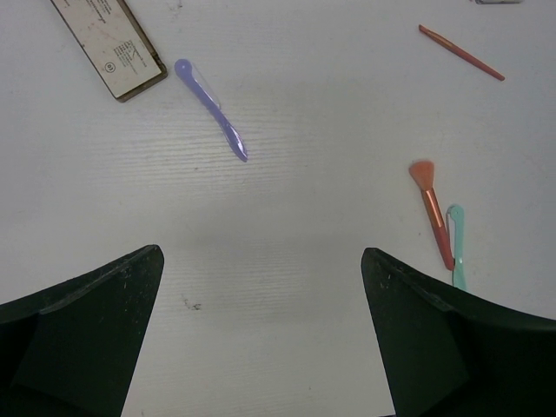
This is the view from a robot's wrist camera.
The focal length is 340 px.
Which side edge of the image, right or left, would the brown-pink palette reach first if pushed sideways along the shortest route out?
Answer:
left
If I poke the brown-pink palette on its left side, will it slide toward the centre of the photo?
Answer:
yes
